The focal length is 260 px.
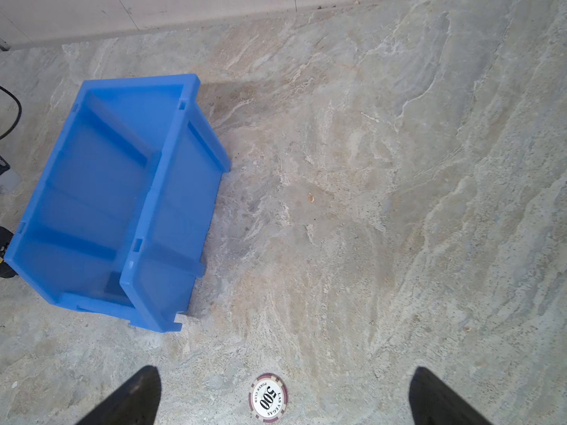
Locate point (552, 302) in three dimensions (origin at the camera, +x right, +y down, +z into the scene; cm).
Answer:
(24.4, 7.7, 22.9)

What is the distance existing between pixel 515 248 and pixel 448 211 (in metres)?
0.066

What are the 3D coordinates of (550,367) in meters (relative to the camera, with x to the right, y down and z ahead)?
(0.229, 0.123, 0.213)

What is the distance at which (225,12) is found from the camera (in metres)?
0.483

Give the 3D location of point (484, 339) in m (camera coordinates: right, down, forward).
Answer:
(0.185, 0.109, 0.231)

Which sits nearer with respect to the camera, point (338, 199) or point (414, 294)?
point (414, 294)

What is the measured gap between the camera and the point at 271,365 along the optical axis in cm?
26.3

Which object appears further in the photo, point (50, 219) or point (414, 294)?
point (50, 219)

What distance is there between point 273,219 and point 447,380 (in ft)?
0.754

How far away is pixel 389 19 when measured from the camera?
0.392m

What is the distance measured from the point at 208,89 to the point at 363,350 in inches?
16.37

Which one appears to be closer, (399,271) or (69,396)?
(399,271)

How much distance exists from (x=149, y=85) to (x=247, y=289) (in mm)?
238

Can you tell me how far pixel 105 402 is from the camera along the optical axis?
0.071 metres

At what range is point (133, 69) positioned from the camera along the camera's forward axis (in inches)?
19.64

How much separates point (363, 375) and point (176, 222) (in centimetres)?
23.6

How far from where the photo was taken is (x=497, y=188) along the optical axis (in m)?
0.274

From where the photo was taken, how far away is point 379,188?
304mm

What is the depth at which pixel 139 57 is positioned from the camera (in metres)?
0.507

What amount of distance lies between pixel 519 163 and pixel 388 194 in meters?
0.138

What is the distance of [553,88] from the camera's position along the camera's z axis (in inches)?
11.76

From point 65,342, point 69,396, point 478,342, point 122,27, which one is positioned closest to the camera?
point 478,342

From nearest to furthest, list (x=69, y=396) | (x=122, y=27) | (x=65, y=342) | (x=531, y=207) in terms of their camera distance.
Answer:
(x=531, y=207) → (x=69, y=396) → (x=65, y=342) → (x=122, y=27)
